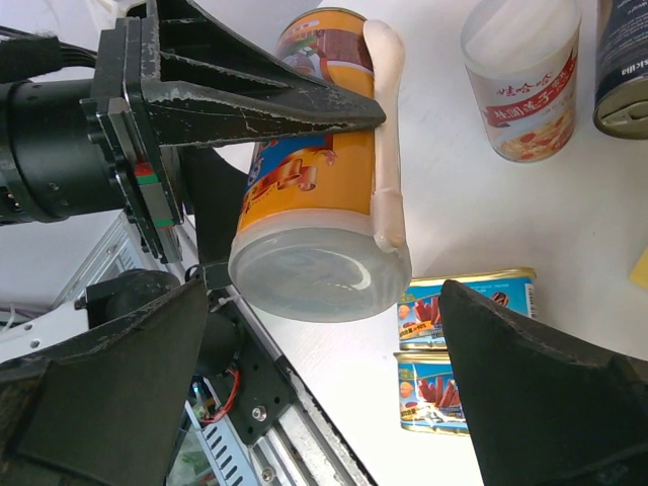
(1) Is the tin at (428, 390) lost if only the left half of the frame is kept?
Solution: yes
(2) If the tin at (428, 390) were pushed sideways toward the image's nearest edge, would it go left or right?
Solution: right
